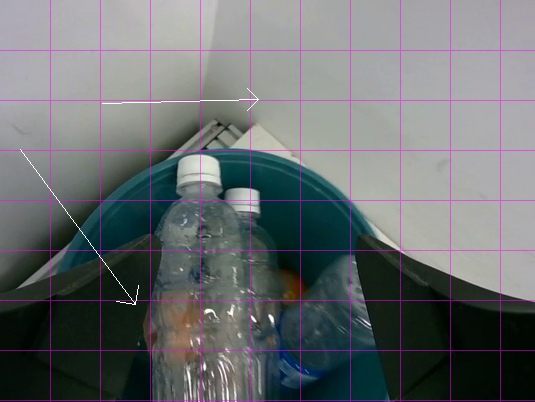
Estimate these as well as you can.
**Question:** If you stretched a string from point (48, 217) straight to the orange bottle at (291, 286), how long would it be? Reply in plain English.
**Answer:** About 37.7 centimeters.

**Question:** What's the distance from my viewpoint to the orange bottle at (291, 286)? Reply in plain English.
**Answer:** Depth: 35.9 centimeters.

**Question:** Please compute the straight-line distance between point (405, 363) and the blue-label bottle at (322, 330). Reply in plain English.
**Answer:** Around 15.7 centimeters, point to point.

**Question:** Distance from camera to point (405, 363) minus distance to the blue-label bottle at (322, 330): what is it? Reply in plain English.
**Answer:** Something like -15.0 centimeters.

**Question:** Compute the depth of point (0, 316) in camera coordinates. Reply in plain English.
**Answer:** About 6.4 centimeters.

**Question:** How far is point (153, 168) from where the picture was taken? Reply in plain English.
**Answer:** It's roughly 23.8 centimeters from the lens.

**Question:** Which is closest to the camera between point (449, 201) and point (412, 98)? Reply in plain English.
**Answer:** Pretty sure it's point (412, 98).

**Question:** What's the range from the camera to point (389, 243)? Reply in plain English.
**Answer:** About 60.3 centimeters from the camera.

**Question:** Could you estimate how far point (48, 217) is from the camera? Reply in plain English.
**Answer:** It's about 47.9 centimeters away.

